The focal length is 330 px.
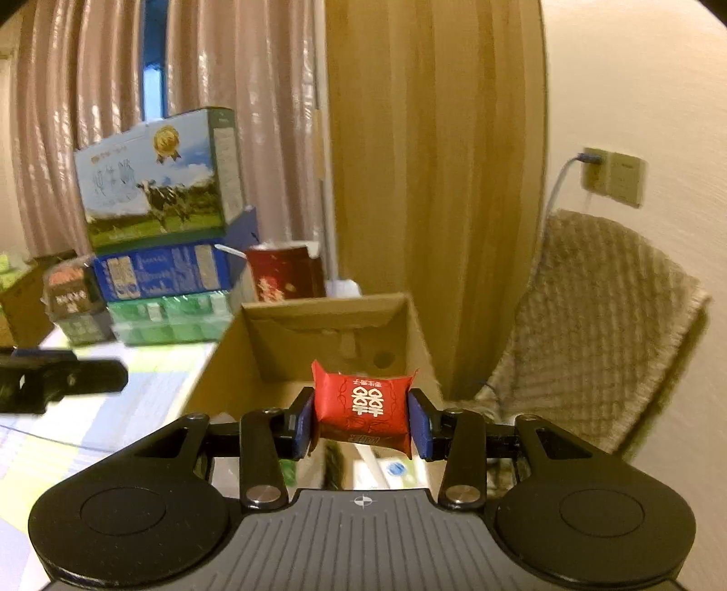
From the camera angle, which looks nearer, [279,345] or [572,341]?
[279,345]

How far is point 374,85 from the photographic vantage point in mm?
562

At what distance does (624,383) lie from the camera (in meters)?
0.416

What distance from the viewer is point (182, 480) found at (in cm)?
5.6

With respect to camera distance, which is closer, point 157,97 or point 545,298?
point 545,298

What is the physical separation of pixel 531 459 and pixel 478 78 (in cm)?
76.0

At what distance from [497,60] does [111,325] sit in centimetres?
99.1

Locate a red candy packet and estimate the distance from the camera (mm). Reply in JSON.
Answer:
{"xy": [361, 405], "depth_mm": 112}

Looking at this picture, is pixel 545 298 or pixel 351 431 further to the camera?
pixel 545 298

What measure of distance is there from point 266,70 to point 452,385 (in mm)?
1436

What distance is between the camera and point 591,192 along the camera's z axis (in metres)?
0.540

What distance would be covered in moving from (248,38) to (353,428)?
1.619 metres

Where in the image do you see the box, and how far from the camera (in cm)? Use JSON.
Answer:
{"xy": [318, 314], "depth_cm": 41.4}

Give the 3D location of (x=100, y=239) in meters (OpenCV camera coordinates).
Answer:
(-0.452, -0.127, 0.456)

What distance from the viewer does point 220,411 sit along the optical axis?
0.322 meters

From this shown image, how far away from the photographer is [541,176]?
2.240 feet

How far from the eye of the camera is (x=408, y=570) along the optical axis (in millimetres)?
40

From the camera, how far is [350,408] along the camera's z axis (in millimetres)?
111

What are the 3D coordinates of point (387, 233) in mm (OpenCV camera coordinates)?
(61, -171, 720)
